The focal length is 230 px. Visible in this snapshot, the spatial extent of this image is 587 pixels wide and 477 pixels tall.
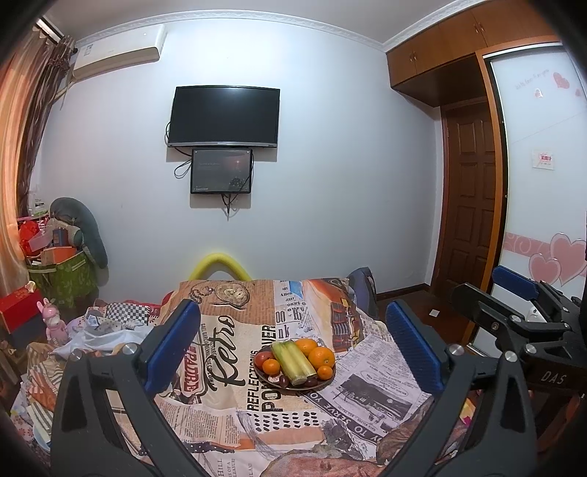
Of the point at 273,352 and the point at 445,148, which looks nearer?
the point at 273,352

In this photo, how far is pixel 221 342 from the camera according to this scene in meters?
0.523

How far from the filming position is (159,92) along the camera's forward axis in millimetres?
1138

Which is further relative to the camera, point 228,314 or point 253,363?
point 228,314

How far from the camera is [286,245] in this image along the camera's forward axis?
163.1cm

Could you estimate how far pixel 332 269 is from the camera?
5.857 ft

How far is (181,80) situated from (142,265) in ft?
4.419

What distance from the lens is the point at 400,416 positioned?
30.5cm

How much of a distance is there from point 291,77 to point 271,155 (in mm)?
659

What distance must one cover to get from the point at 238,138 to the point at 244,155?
12.3 cm

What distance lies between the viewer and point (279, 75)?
1365 mm

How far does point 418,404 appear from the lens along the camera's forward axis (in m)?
0.320

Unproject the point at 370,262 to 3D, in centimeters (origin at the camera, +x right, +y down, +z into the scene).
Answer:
(67.1, 22.6, 189.7)

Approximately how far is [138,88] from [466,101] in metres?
2.812

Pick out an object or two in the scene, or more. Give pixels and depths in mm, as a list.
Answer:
- wooden door [471, 209]: 1610 mm
- dark chair [363, 289]: 1623 mm
- red apple [261, 360]: 440 mm
- newspaper-print cloth [228, 414]: 313 mm

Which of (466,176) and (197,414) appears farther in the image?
(466,176)

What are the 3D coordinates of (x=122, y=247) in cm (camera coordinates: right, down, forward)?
(-121.4, 7.6, 125.9)

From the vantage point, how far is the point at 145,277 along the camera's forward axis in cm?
134.8
